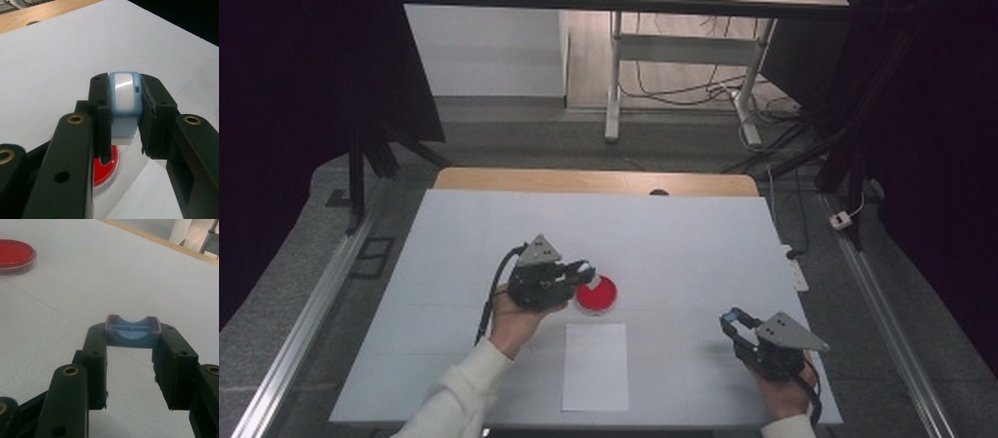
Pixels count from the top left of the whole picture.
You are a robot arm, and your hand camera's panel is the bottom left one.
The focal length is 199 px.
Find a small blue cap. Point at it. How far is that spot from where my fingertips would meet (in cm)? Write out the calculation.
Where the fingertips would meet: at (128, 339), depth ≈ 11.2 cm
Small blue cap: at (131, 330), depth ≈ 8.4 cm
Forward = object depth − fingertip depth = 8.4 − 11.2 = -2.8 cm
Right of the fingertips ≈ -0.1 cm
Down from the fingertips ≈ -0.5 cm
Total distance = √(forward² + right² + down²) = √((-2.8)² + (-0.1)² + (-0.5)²) = 2.8 cm
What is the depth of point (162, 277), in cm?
30.6
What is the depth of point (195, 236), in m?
2.442
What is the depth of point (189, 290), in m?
0.292
